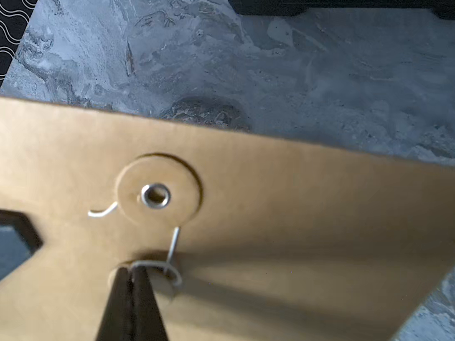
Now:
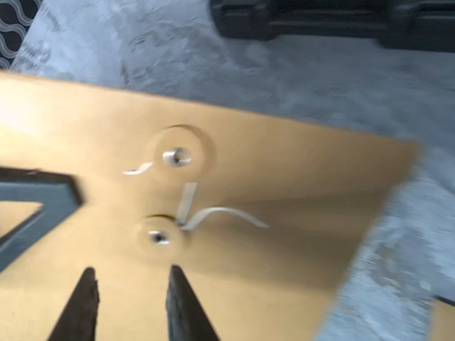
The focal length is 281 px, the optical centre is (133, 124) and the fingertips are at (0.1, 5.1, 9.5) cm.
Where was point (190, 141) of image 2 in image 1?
[172, 174]
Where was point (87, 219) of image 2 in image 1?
[50, 262]
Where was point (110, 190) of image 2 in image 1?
[74, 230]
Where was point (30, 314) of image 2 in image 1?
out of view
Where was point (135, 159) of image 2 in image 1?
[101, 196]
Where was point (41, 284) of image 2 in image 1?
[7, 326]
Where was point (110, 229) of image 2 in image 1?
[80, 274]
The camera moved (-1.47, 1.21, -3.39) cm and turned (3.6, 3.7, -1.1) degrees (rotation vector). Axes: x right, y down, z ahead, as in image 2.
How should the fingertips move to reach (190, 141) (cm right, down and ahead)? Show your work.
Same point in image 1: (172, 174)
Lens distortion: small
With the camera's turn undone = (172, 174) rotated by (-3.6, -3.7, 1.1) degrees = (153, 193)
Disparity in y = 193 - 141 = 52 px
Pixels from centre = 193 - 124 = 69 px
Depth = (focal length * move down - pixels from centre * move ahead) / disparity = (281 * 1.21 - 69 * (-3.39)) / 52 = (340.01 - (-233.91)) / 52 = 573.92 / 52 = 11.0 cm
Right of the camera = (x - centre x) * depth / focal length = (190 - 133) * 11.0 / 281 = 2.2 cm
Down from the camera = (y - centre y) * depth / focal length = (141 - 124) * 11.0 / 281 = 0.7 cm
Offset = (right, down, depth) - fingertips = (2.2, 0.7, 11.0) - (0.1, 5.1, 9.5) = (2.1, -4.4, 1.5) cm
If I closed now, would that point be between the fingertips? no
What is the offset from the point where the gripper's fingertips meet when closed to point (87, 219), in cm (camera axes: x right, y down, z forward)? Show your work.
Same point in image 1: (50, 262)
Lens distortion: small
With the camera's turn undone = (50, 262) rotated by (-3.6, -3.7, 1.1) degrees = (24, 286)
Disparity in y = 286 - 219 = 67 px
Pixels from centre = 286 - 124 = 162 px
Depth = (focal length * move down - pixels from centre * move ahead) / disparity = (281 * 1.21 - 162 * (-3.39)) / 67 = (340.01 - (-549.18)) / 67 = 889.19 / 67 = 13.3 cm
Right of the camera ~ -2.2 cm
Down from the camera ~ 4.2 cm
Offset = (right, down, depth) - fingertips = (-2.2, 4.2, 13.3) - (0.1, 5.1, 9.5) = (-2.3, -0.9, 3.8) cm
If I closed now, would that point be between the fingertips? no
